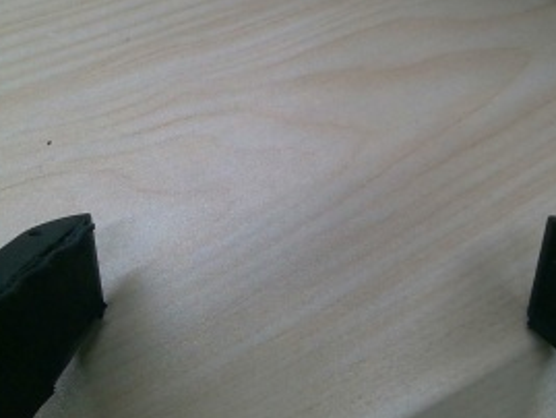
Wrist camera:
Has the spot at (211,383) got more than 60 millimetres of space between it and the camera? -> Yes.
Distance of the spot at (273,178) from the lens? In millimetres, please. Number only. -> 110
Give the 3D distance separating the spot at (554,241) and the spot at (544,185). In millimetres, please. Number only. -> 36
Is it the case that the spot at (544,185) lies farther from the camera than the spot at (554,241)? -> Yes.
